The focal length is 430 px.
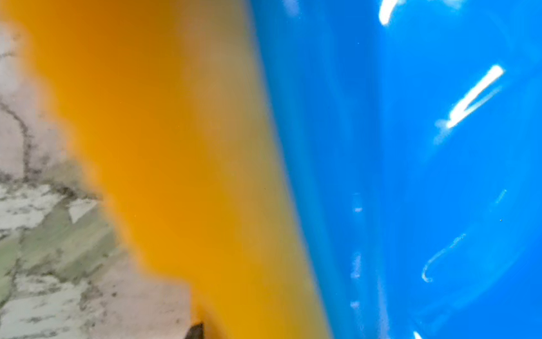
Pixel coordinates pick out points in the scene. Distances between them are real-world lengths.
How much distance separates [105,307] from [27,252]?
2.4 centimetres

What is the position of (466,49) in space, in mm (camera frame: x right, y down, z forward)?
(54, -31, 116)

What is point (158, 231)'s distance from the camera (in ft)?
0.390

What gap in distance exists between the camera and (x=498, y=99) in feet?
0.387

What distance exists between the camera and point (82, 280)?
0.117 metres

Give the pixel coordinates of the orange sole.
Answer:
[120, 29]

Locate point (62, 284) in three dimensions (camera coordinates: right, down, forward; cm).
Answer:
(-5.3, 2.7, 11.6)

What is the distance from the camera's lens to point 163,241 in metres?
0.120

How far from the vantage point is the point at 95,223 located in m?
0.114

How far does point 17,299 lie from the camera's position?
114 millimetres

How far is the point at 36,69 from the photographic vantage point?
0.100m

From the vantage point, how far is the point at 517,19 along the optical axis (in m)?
0.119
